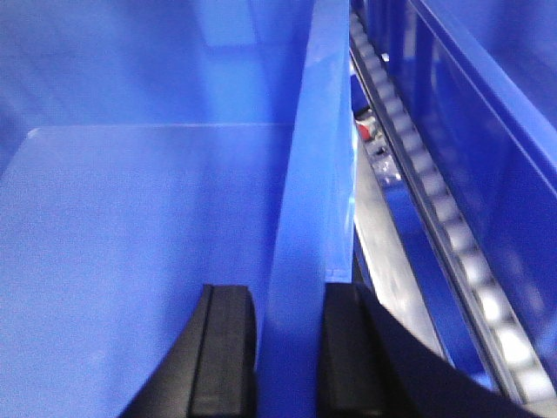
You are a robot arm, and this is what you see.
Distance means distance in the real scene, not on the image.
[request] Quick check: how far is the point at (334, 240) from the point at (180, 314)?
[reply] 166 mm.
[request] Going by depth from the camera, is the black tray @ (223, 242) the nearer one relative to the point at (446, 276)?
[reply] Not visible.
[request] How far is the point at (337, 196) from where the picture was taken?
[reply] 170 mm.
